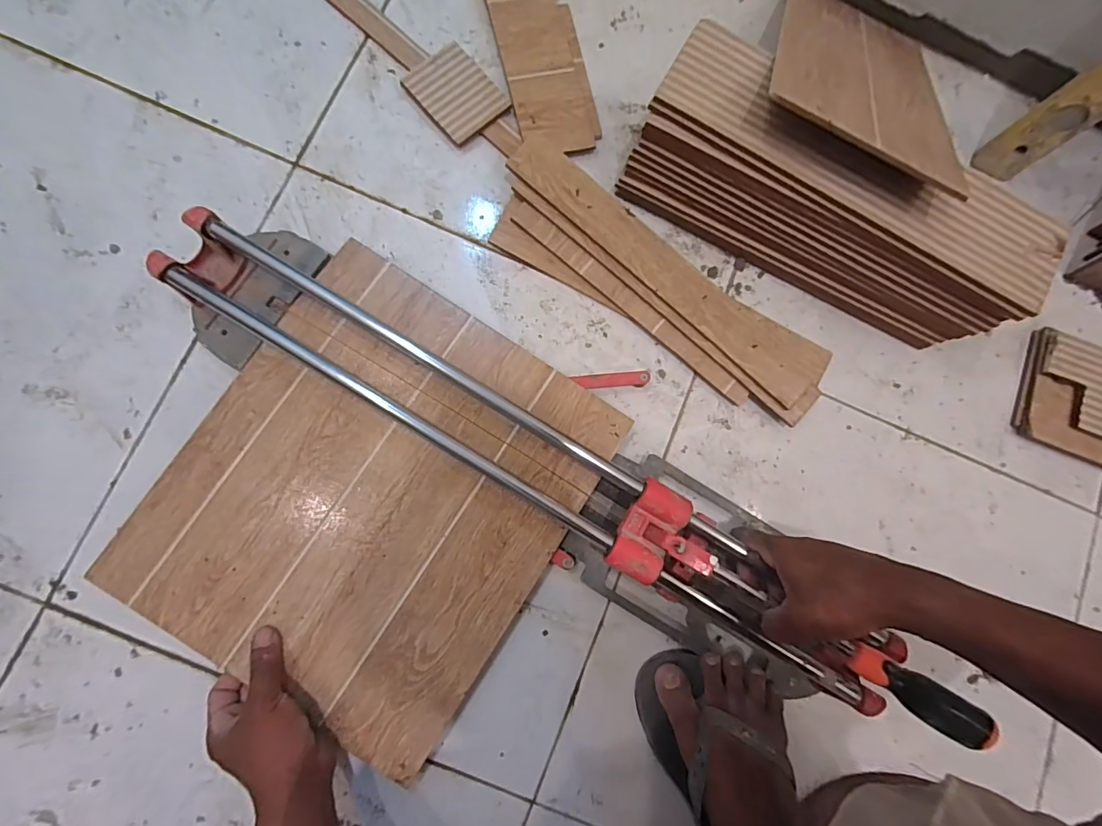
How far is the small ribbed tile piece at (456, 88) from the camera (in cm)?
54.4
